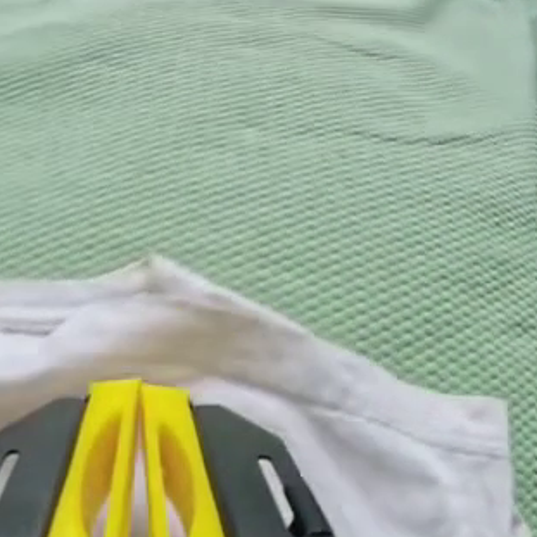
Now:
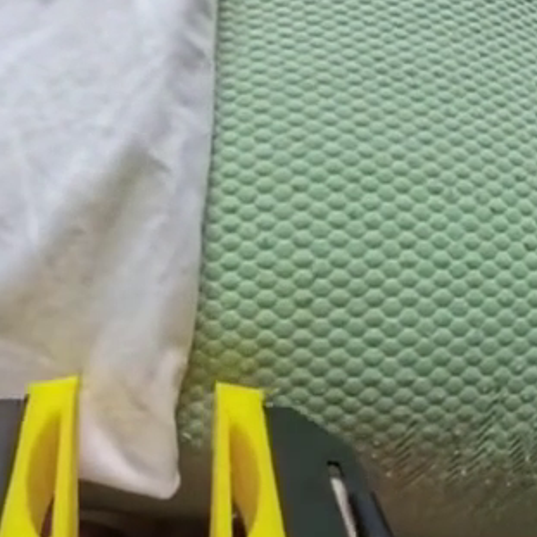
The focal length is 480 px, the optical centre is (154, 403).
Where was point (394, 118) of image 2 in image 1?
out of view
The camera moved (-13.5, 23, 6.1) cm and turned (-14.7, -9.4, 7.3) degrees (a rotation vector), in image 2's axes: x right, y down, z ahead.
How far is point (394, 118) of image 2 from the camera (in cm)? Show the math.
Same point in image 1: out of view, so can't triangulate
Estimated depth: about 17.4 cm
